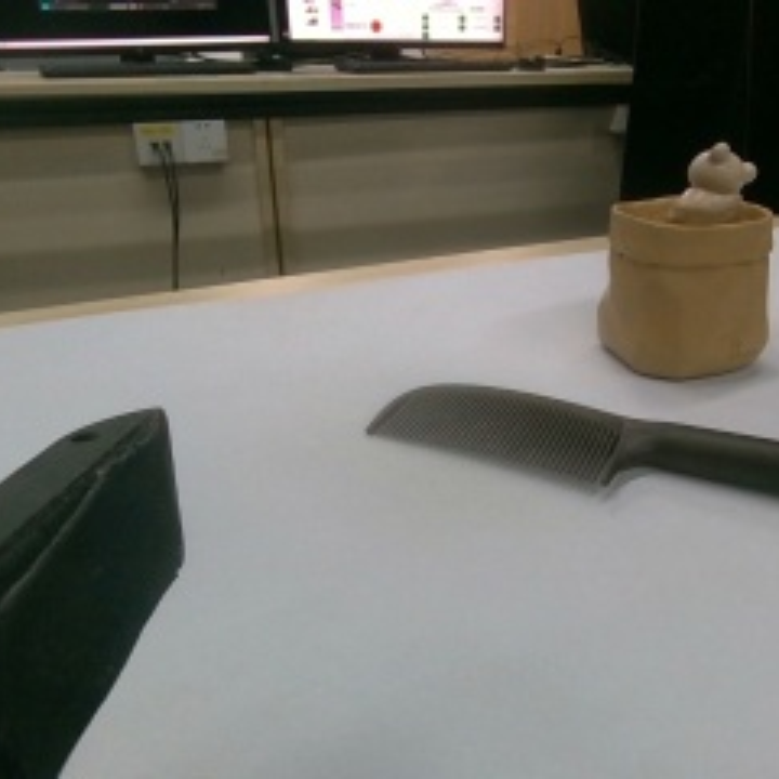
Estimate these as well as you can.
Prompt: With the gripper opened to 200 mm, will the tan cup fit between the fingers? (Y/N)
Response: Y

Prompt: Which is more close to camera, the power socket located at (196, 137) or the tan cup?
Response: the tan cup

